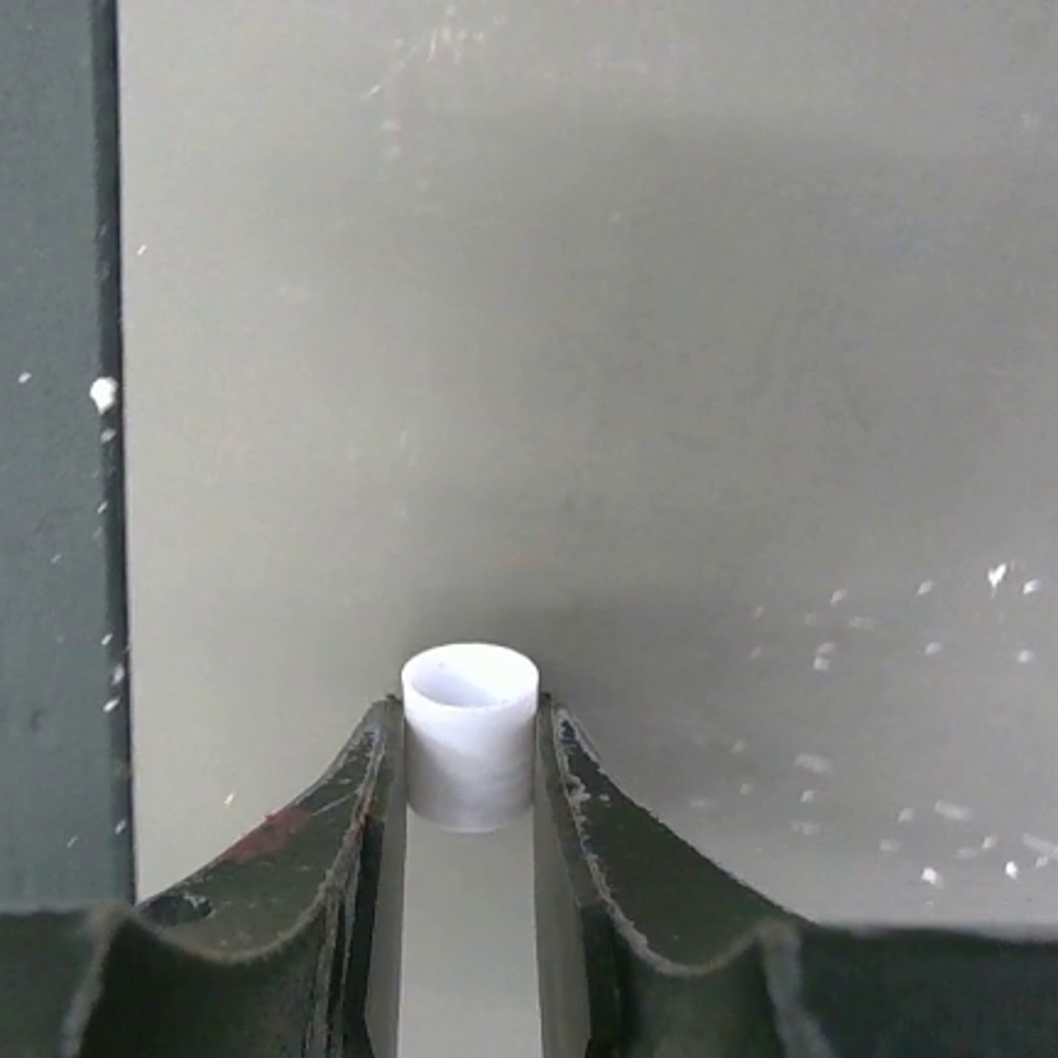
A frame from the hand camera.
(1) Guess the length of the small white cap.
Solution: 28 millimetres
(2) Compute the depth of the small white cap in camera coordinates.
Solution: 142 millimetres
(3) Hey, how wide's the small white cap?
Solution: 18 millimetres
